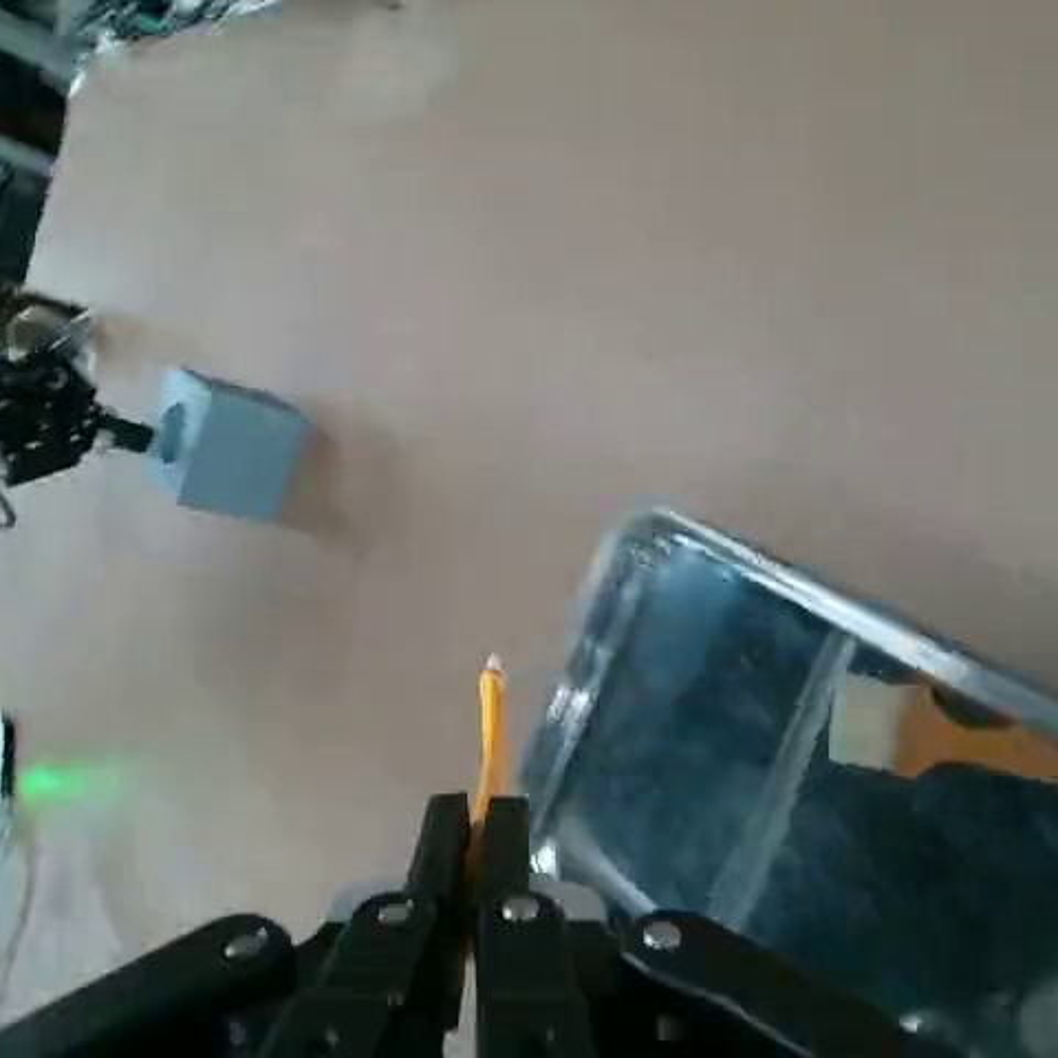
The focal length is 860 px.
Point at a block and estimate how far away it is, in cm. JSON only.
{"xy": [228, 446], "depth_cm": 62.3}
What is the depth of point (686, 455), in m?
0.39
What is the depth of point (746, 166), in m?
0.39
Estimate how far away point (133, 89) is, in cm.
119.7
